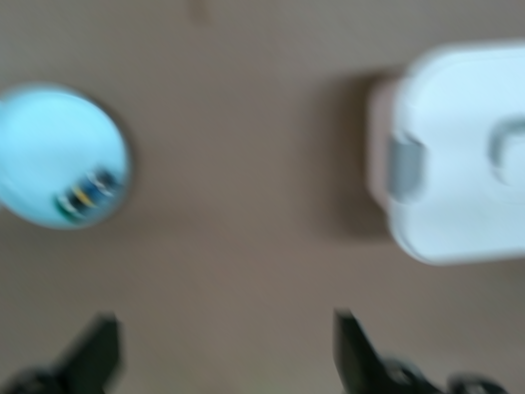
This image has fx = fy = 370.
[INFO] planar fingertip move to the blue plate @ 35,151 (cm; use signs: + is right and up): -28.6, +7.6
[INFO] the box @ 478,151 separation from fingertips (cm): 35.3
